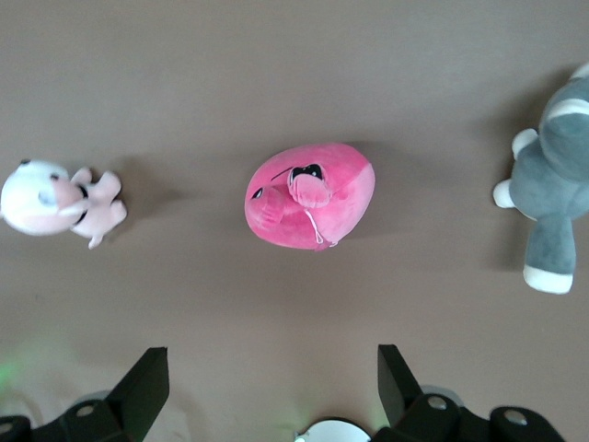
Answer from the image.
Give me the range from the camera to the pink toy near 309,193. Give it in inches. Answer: Somewhere near 15.1 inches.
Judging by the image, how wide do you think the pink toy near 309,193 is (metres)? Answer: Looks like 0.162 metres.
